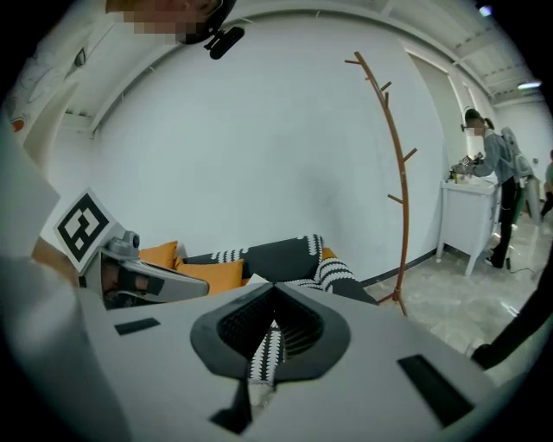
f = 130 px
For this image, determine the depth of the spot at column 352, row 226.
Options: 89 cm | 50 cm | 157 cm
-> 89 cm
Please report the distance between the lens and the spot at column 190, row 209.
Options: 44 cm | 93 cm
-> 93 cm
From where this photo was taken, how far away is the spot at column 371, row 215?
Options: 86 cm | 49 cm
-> 86 cm
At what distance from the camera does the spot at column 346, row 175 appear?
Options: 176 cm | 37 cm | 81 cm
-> 81 cm
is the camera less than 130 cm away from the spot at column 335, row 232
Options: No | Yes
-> Yes
